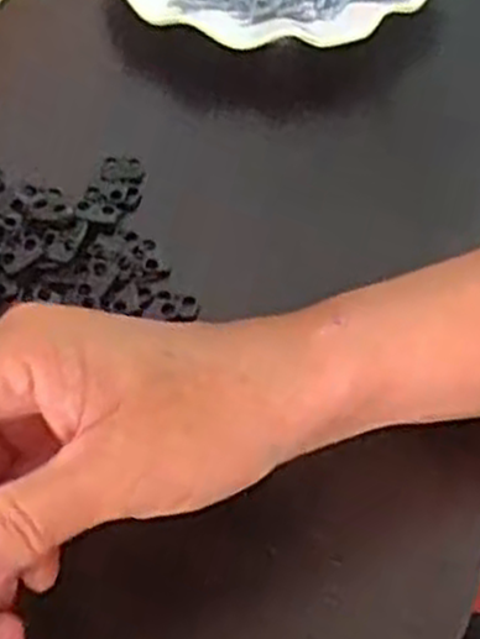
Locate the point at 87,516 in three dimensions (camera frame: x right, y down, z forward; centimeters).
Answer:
(-4.1, 5.2, 26.5)

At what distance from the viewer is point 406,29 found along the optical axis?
1.651 ft

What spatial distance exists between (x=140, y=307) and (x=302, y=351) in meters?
0.12

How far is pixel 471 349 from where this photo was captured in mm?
303

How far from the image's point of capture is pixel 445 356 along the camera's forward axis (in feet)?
0.98

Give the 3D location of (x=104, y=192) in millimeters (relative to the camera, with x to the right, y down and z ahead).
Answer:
(-58, -55, 414)

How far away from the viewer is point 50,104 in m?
0.47

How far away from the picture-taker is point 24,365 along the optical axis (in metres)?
0.26

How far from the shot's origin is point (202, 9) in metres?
0.47

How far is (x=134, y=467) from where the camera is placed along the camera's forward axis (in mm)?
265

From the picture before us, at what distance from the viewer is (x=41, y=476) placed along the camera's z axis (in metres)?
0.26

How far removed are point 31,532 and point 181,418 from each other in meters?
0.05

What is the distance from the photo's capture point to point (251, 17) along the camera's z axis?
18.57 inches

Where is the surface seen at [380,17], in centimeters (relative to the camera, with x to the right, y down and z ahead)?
(6.7, -14.5, 45.4)
